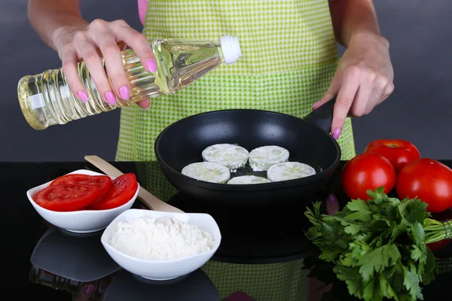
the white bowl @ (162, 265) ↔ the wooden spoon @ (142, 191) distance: 224 mm.
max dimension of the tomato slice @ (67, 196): 76 mm.
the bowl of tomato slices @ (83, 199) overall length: 122 mm.
